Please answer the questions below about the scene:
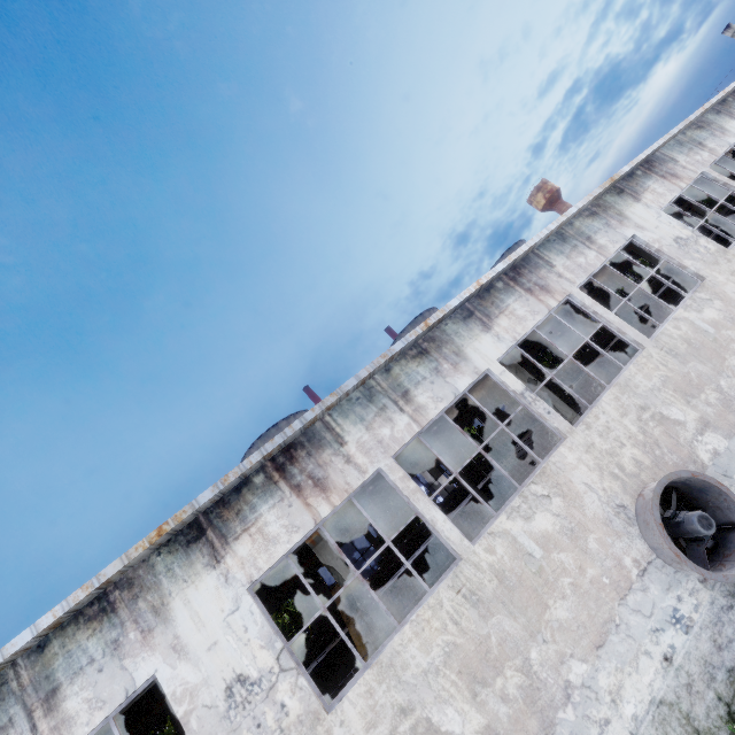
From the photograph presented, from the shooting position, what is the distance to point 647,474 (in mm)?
8977

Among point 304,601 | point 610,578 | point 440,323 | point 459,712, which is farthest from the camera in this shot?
point 304,601

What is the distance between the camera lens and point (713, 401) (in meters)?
10.0

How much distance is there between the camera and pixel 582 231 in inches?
509

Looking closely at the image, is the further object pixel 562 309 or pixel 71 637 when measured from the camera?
pixel 562 309

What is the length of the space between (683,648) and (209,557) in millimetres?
9805

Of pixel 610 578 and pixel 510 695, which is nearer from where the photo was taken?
pixel 510 695

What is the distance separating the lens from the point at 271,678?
6.85 m

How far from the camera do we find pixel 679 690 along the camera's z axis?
7.05 m

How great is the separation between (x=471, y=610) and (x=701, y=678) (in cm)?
452

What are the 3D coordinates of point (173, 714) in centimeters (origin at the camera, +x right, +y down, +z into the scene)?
(-1060, 1902, 2012)

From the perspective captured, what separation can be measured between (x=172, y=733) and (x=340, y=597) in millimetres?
28044

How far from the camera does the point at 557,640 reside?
7332mm

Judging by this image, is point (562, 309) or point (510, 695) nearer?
point (510, 695)

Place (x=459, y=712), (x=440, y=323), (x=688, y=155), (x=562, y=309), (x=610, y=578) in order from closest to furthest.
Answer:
1. (x=459, y=712)
2. (x=610, y=578)
3. (x=440, y=323)
4. (x=688, y=155)
5. (x=562, y=309)

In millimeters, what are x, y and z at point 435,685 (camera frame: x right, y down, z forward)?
(1286, 5978, 6918)

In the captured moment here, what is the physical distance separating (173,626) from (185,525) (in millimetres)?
1821

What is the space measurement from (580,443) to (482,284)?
512 cm

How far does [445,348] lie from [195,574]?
315 inches

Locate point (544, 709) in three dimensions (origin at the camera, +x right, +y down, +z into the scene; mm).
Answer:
(3297, 6348, 6828)

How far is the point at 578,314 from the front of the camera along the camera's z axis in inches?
1353

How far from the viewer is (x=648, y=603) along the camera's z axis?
7.70 m

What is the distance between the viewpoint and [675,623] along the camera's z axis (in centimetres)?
756
